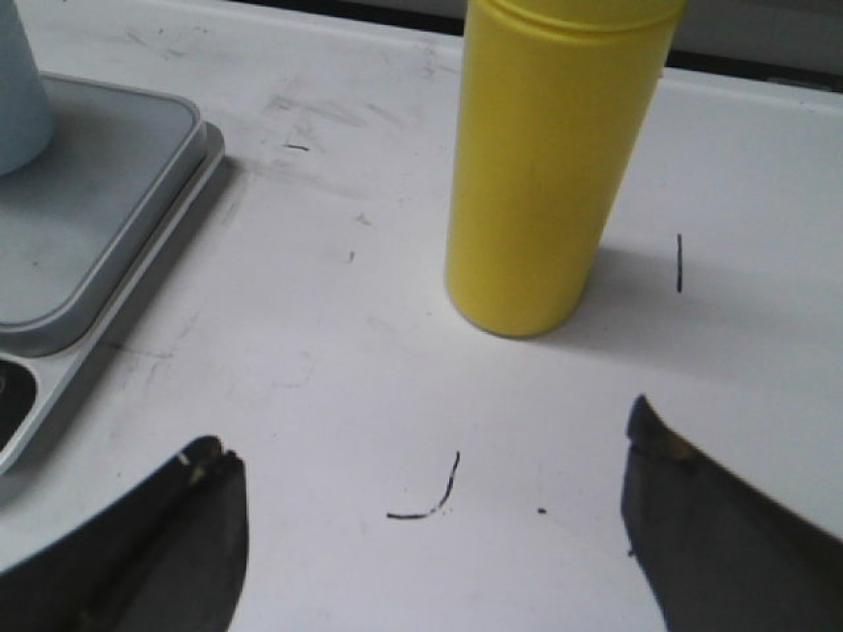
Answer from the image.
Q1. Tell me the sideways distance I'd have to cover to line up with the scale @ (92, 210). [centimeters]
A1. Maybe 14.2 centimeters to the left.

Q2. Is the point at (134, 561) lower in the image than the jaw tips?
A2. Yes.

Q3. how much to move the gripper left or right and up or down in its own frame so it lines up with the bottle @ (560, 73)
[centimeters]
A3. It's 3.6 centimeters to the right and 6.7 centimeters up in the gripper's frame.

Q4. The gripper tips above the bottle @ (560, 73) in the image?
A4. No.

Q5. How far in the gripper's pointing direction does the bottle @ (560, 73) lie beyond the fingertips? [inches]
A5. Close to 3.7 inches.

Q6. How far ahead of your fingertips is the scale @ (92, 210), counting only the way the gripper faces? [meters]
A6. 0.174 meters ahead.

